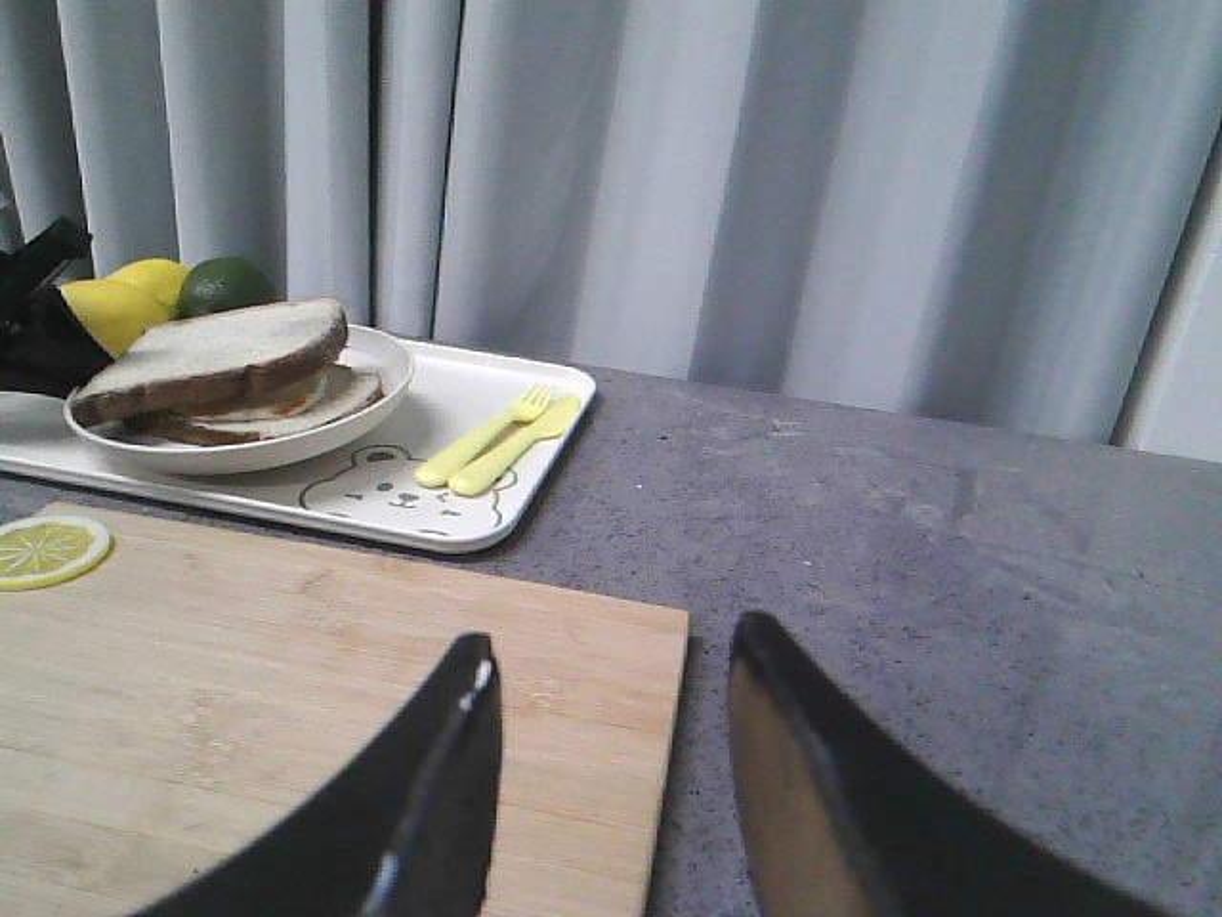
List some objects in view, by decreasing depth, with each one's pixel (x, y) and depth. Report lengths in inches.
1. yellow lemon: [163, 277]; 27.0 in
2. white bowl: [371, 350]; 25.6 in
3. yellow lemon: [115, 312]; 24.9 in
4. yellow plastic knife: [478, 476]; 22.0 in
5. yellow plastic fork: [434, 472]; 22.0 in
6. white tray: [365, 488]; 21.3 in
7. sandwich: [252, 373]; 20.7 in
8. lemon slice: [35, 551]; 17.0 in
9. wooden cutting board: [165, 705]; 14.1 in

